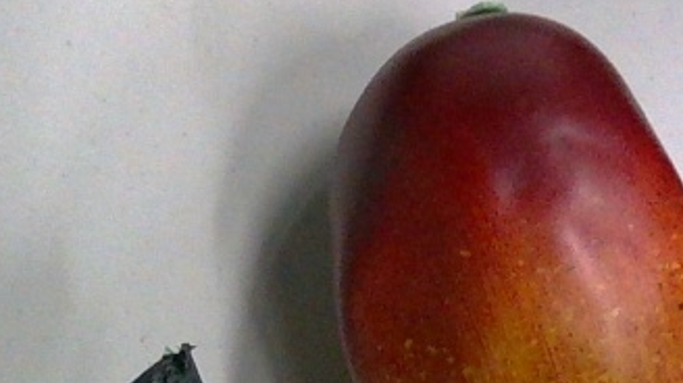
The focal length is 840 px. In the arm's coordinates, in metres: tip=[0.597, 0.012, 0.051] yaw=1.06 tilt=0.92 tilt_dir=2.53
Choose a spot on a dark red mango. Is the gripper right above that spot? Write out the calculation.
Dark red mango: pixel (544, 321)
Where the gripper would land: (521, 369)
Gap right in the picture ≈ 0.004 m
Gap up in the picture ≈ 0.006 m
Picture right, in the arm's axes = (cos(yaw), sin(yaw)) = (cos(1.06), sin(1.06)) = (0.489, 0.872)
Picture up, in the arm's axes = (-sin(yaw), cos(yaw)) = (-0.872, 0.489)
Move = gap right * picture right + gap up * picture up = 0.004 * (0.489, 0.872) + 0.006 * (-0.872, 0.489) = (-0.003, 0.006) m
New position = tip + move = (0.597, 0.012) + (-0.003, 0.006) = (0.594, 0.018) m
Length of the move = sqrt((-0.003)^2 + 0.006^2) = 0.007 m
Lined up (within 0.02 m)? 0.007 < 0.02, so yes
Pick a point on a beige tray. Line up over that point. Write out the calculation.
Beige tray: pixel (21, 73)
Where the gripper would land: (521, 369)
Gap right in the picture ≈ -0.090 m
Gap up in the picture ≈ 0.068 m
Picture right, in the arm's axes = (cos(yaw), sin(yaw)) = (cos(1.06), sin(1.06)) = (0.489, 0.872)
Picture up, in the arm's axes = (-sin(yaw), cos(yaw)) = (-0.872, 0.489)
Move = gap right * picture right + gap up * picture up = -0.090 * (0.489, 0.872) + 0.068 * (-0.872, 0.489) = (-0.103, -0.045) m
New position = tip + move = (0.597, 0.012) + (-0.103, -0.045) = (0.494, -0.033) m
Length of the move = sqrt((-0.103)^2 + (-0.045)^2) = 0.112 m
Lined up before moving (within 0.02 m)? 0.112 >= 0.02, so no
